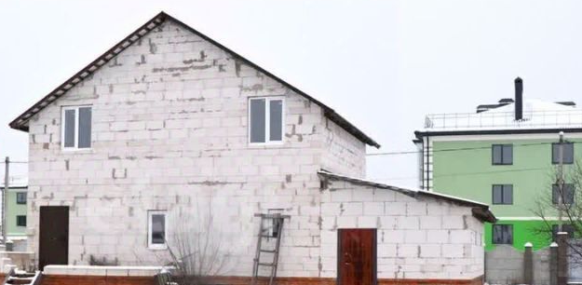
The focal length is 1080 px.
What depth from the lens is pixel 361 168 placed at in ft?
107

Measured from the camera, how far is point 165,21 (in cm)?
2827

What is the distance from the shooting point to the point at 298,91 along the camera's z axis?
89.7ft

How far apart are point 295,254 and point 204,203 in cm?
270

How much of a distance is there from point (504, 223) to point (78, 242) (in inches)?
1425

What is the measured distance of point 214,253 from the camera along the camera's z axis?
90.4 ft

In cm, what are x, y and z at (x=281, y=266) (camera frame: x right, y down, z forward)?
(-25, 313, 2735)

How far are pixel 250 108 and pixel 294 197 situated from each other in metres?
2.59

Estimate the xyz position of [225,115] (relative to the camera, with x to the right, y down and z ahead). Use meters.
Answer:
(-1.68, -0.68, 27.78)

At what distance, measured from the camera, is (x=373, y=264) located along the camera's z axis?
2674 cm

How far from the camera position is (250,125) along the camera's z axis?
2779cm

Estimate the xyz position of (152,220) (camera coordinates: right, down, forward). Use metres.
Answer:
(-3.64, 2.05, 28.19)

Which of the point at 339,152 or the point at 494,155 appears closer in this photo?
the point at 339,152

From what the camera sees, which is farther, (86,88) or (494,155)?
(494,155)

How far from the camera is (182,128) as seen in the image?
91.9ft

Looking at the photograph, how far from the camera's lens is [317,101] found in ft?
89.3

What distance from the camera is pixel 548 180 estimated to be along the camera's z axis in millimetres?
59185

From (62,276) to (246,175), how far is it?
541cm

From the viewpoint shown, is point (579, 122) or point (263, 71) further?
point (579, 122)

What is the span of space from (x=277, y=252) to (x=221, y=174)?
2.48 metres

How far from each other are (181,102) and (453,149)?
34.1 meters
